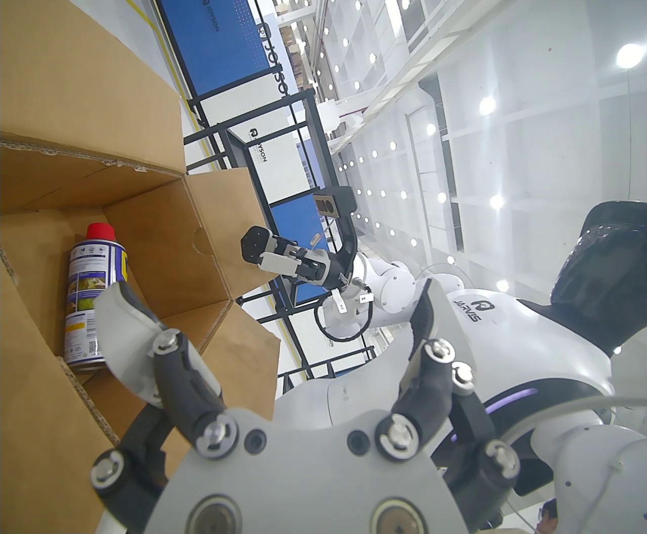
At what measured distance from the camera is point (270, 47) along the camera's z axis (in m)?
2.482

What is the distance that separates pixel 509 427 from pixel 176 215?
0.590 meters

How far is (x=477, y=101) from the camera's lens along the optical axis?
13.541ft

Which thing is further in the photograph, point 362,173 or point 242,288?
point 362,173

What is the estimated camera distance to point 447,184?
5316 millimetres

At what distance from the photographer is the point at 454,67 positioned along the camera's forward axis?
424.4 cm

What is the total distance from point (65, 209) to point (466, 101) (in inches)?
236.00

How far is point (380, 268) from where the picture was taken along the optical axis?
39.5cm

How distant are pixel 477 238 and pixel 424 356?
6203mm

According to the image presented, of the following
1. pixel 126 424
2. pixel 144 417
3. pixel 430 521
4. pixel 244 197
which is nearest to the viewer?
pixel 430 521

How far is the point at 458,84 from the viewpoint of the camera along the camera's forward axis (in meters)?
4.297

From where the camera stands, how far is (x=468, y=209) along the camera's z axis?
5.039 m

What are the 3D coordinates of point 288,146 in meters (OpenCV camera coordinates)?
(-0.241, -1.472, 2.845)

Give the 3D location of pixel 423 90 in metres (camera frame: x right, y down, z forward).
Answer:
(2.435, -3.843, 4.957)

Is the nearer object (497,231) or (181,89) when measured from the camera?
(181,89)

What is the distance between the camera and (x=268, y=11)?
8.386 ft

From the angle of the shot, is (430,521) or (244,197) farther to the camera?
(244,197)

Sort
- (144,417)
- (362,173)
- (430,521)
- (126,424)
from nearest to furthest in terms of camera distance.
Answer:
(430,521) < (144,417) < (126,424) < (362,173)

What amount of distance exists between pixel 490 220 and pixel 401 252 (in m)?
2.628

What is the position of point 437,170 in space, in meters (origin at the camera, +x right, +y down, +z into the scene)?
(2.876, -2.261, 5.321)

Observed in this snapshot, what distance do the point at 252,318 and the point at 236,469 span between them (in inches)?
16.34

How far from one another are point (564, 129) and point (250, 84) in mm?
4477

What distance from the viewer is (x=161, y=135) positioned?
31.9 centimetres
